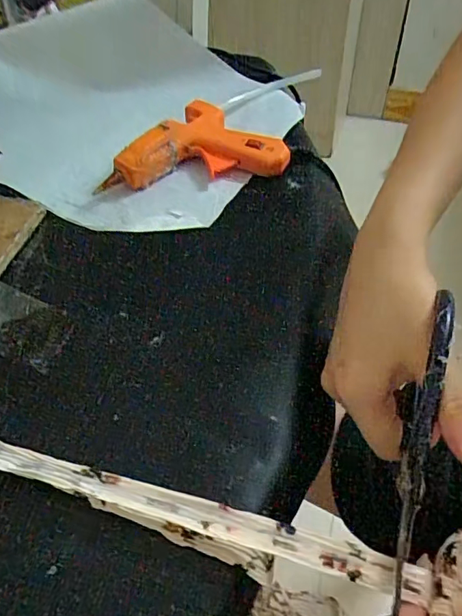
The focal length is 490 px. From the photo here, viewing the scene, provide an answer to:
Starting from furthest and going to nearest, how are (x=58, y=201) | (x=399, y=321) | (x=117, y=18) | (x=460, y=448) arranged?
(x=117, y=18), (x=58, y=201), (x=399, y=321), (x=460, y=448)

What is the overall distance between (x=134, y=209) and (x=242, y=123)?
18.2 centimetres

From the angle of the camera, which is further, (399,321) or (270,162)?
(270,162)

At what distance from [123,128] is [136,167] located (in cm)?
9.2

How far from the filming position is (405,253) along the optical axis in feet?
0.88

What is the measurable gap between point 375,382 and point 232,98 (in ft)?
1.20

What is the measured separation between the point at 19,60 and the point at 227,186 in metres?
0.25

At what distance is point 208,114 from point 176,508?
0.34 metres

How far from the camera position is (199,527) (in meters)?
0.23

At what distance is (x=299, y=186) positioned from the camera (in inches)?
16.65

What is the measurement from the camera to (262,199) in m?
0.41

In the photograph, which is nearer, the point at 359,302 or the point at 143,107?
the point at 359,302

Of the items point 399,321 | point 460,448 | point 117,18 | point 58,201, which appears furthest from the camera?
point 117,18

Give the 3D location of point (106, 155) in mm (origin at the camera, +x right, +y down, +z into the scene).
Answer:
(-115, -141, 452)

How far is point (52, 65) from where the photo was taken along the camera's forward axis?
474mm

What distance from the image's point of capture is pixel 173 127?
1.402ft

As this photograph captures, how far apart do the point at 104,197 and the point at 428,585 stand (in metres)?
0.34

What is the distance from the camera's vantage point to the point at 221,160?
0.42 metres

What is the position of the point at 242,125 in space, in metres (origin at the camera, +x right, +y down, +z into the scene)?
(0.013, -0.192, 0.513)

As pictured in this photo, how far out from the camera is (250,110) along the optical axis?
0.50 meters

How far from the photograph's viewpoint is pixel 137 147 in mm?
405

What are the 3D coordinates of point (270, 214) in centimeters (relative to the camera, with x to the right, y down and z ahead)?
(3.4, -8.0, 41.5)
